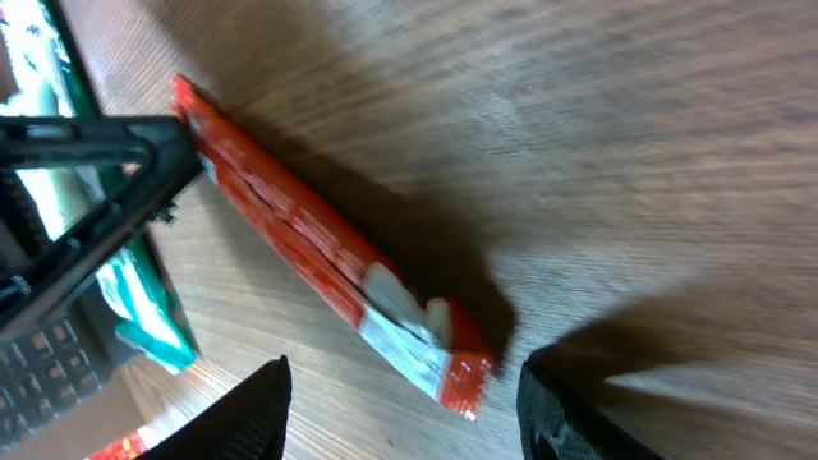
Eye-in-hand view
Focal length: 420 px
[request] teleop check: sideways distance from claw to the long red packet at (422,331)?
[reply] Right: 0.4 cm.
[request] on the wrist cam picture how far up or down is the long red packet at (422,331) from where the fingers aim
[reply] Up: 1.1 cm.
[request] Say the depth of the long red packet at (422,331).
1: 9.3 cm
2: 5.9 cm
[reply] 1: 9.3 cm
